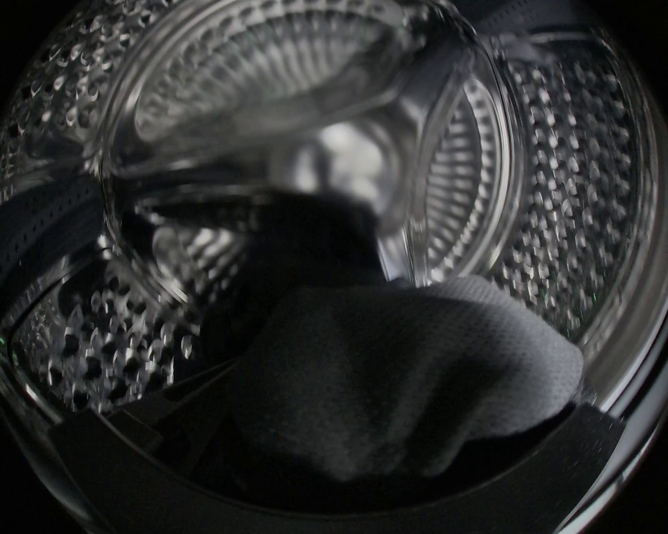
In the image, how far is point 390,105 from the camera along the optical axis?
0.319 ft
